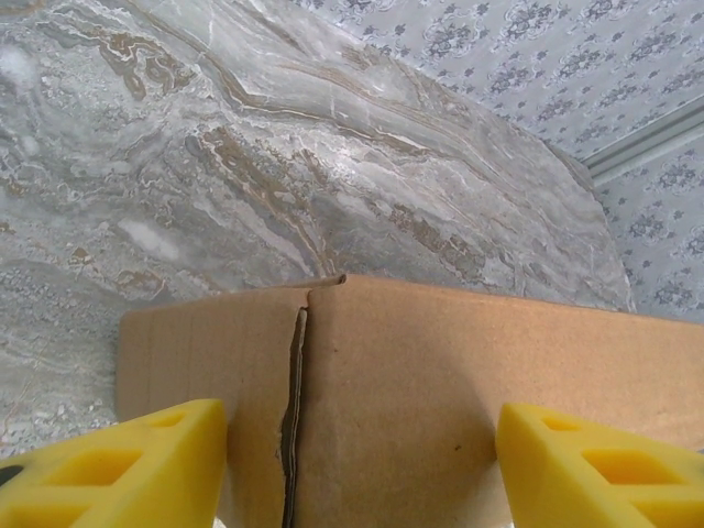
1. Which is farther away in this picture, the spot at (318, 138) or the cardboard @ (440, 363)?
the spot at (318, 138)
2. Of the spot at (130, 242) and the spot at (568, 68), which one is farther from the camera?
the spot at (568, 68)
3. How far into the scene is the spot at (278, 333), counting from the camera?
~0.085 metres
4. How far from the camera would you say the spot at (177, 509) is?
~0.070 metres
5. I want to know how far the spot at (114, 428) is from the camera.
~0.076 metres
